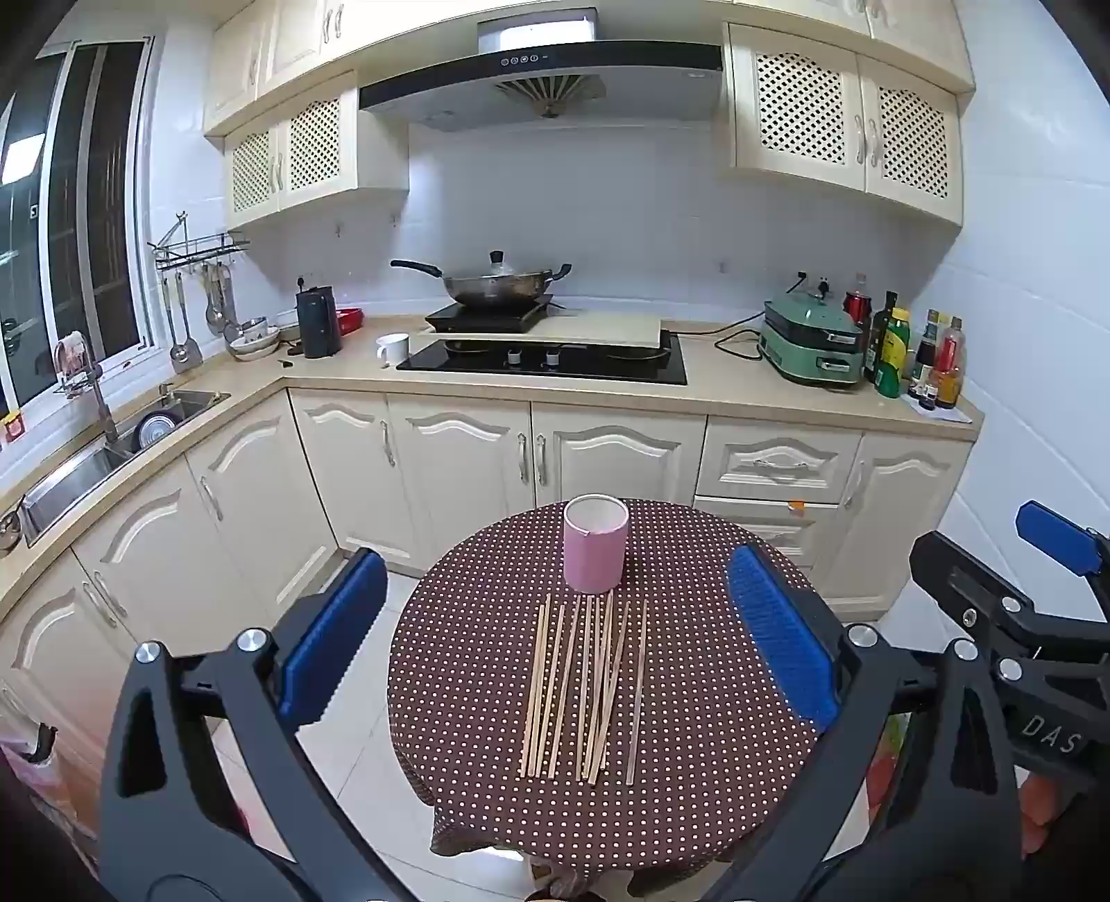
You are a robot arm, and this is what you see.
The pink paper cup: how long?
13.1 centimeters.

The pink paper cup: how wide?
7.6 centimeters.

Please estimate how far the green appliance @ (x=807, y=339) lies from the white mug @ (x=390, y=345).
108.1 centimeters.

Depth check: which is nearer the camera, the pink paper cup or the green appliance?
The pink paper cup.

